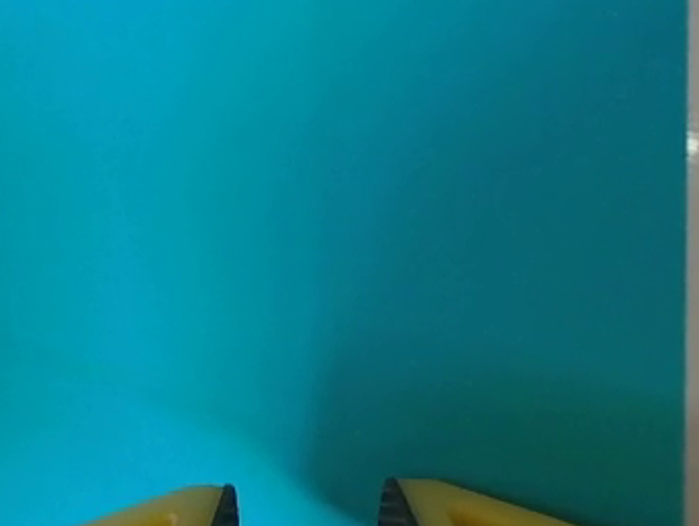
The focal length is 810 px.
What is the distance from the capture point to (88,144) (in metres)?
0.110

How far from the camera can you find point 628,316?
76 millimetres

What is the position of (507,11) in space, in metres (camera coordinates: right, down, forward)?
(0.015, -0.024, 0.075)

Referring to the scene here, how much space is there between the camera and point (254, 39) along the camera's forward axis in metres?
0.091

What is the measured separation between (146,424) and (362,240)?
4.9cm

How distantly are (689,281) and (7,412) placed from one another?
0.364 feet

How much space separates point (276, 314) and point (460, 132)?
3.3 centimetres

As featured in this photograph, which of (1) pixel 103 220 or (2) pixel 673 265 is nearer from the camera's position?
(2) pixel 673 265

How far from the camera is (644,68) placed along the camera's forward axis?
71 millimetres

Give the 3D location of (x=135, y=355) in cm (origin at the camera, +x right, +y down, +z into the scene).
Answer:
(-3.1, 1.3, 11.4)

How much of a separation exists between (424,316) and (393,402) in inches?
0.44

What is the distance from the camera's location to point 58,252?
0.390 feet

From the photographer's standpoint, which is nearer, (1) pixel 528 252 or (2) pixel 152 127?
(1) pixel 528 252

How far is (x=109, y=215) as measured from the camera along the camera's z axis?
111mm

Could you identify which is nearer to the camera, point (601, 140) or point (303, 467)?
point (601, 140)

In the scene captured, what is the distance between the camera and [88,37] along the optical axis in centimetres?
10.6

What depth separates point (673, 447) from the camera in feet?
0.252

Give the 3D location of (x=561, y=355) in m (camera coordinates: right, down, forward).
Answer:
(0.020, 0.009, 0.080)

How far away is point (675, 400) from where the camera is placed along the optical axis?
2.98 inches

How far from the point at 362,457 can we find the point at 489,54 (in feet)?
0.157
